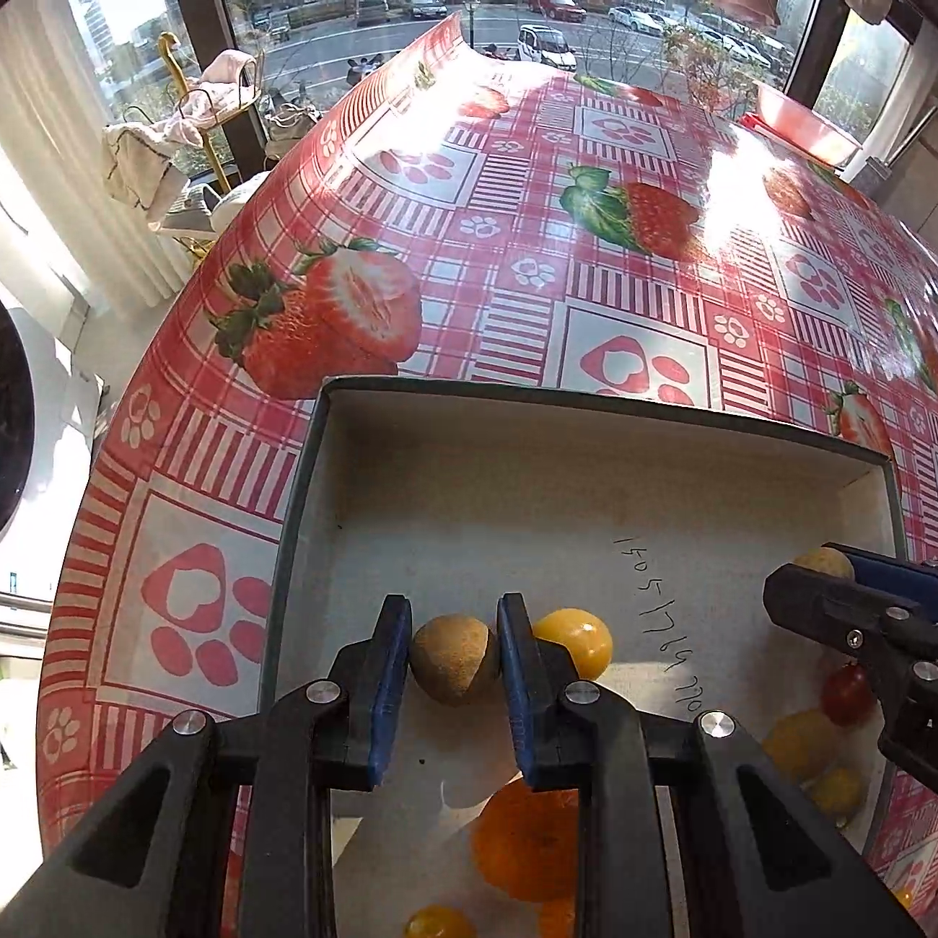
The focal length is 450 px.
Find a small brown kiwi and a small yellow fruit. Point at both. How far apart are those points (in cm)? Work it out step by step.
Small brown kiwi: at (452, 649), depth ≈ 10.7 cm
Small yellow fruit: at (584, 633), depth ≈ 11.1 cm
Offset in the image plane ≈ 3.5 cm
Depth offset = 11.1 - 10.7 = 0.4 cm
Total distance = √(offset in the image plane² + depth offset²) = √(3.5² + 0.4²) = 3.5 cm
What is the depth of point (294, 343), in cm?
15.1
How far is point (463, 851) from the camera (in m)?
0.104
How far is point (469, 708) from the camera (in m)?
0.120
